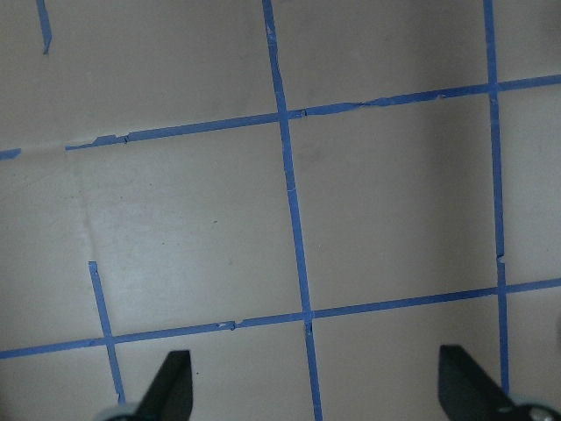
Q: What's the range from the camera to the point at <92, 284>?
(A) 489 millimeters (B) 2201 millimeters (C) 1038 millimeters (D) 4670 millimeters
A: A
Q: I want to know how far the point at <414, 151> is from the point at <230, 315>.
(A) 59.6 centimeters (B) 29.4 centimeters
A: B
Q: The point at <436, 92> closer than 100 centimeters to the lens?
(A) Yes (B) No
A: A
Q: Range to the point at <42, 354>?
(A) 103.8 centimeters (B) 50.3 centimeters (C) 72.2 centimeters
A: B
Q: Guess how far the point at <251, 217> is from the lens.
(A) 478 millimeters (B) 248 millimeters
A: A
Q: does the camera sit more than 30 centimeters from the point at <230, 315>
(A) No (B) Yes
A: B
